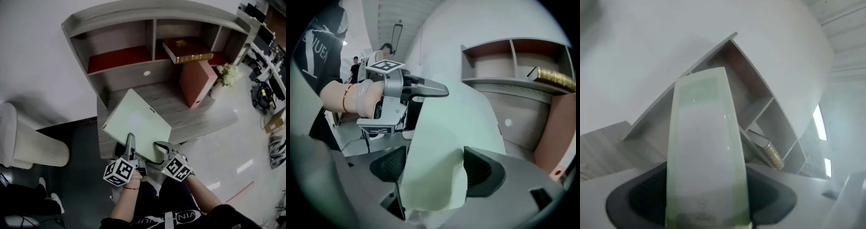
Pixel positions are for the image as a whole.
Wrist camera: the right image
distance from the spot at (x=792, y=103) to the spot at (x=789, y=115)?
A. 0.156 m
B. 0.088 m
B. 0.088 m

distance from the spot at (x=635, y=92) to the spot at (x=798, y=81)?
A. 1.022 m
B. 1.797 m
A. 1.022 m

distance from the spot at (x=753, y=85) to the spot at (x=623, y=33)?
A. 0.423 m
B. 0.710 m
B. 0.710 m

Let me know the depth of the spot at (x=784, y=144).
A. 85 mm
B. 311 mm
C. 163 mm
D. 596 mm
D. 596 mm

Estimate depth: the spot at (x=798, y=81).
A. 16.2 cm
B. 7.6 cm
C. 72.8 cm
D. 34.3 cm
C. 72.8 cm

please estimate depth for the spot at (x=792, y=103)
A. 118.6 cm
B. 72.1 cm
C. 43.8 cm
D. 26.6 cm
B. 72.1 cm

